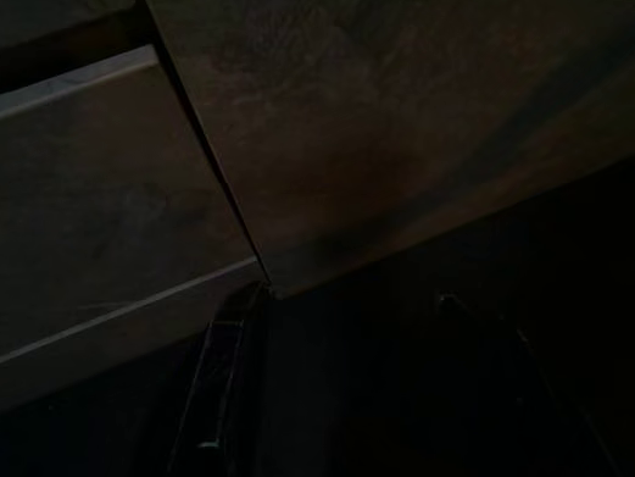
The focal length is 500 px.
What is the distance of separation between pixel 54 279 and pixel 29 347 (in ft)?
0.496

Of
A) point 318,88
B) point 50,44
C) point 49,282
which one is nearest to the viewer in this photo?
point 50,44

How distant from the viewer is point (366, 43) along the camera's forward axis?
0.172 m

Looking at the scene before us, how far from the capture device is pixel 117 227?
23.2 centimetres

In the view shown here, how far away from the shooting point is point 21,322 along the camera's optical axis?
30.7 cm

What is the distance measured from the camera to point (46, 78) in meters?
0.137

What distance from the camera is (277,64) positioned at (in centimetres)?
16.3

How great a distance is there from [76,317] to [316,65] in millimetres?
271

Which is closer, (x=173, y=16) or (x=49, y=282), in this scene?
(x=173, y=16)

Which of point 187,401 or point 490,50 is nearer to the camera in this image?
point 187,401

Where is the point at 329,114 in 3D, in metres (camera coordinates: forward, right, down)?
(0.212, 0.005, -0.053)

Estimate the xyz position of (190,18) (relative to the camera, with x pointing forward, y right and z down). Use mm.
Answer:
(130, -33, -57)

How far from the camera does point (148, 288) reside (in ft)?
1.156

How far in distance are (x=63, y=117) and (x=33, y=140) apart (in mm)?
13

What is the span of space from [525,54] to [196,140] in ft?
0.525

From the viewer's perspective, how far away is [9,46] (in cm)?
11.6

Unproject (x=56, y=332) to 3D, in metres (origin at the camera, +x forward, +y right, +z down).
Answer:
(0.366, -0.192, 0.069)

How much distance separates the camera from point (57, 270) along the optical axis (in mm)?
251

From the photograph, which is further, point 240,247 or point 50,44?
point 240,247

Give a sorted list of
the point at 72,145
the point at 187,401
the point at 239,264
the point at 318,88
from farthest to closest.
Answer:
the point at 239,264
the point at 318,88
the point at 72,145
the point at 187,401

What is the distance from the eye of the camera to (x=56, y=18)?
11.4 centimetres

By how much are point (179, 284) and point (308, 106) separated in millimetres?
227

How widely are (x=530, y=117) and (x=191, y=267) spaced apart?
0.253 meters
